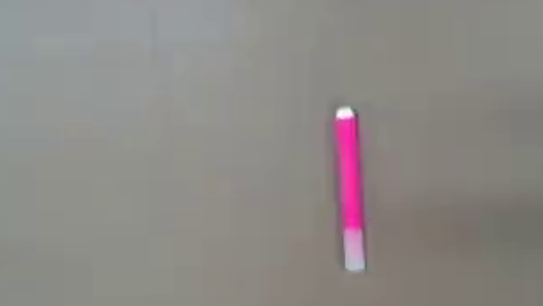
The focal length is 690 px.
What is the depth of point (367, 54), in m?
0.551
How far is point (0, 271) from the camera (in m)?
0.589
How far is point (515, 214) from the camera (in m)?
0.566
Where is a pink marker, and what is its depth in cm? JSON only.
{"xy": [346, 132], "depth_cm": 55.6}
